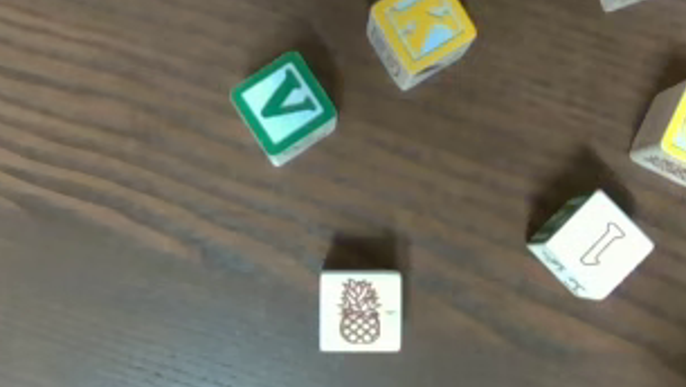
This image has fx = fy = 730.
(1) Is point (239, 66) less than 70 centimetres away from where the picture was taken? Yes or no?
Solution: Yes.
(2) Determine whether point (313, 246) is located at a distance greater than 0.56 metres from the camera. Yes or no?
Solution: No.
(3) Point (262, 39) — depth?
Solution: Approximately 30.8 centimetres.
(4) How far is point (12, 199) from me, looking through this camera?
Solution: Roughly 30.0 centimetres.
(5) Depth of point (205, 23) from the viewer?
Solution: I'd say 30.8 centimetres.
